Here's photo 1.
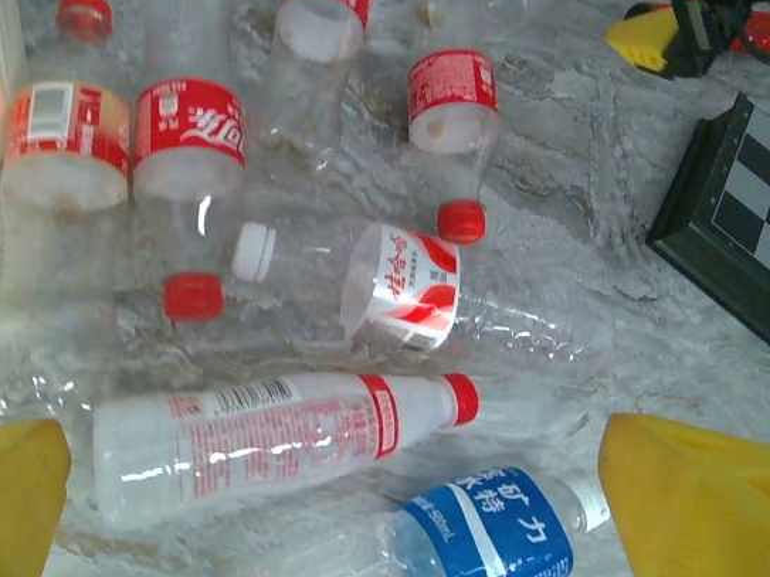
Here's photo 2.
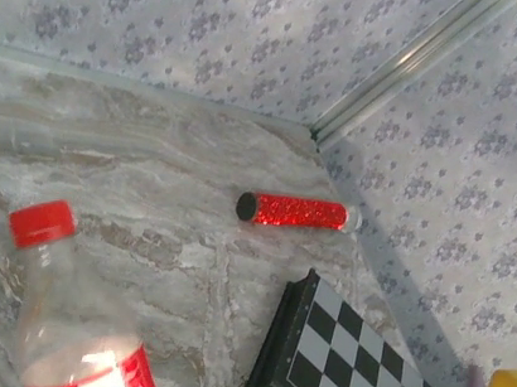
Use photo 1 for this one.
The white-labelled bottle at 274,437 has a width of 5.3 cm.
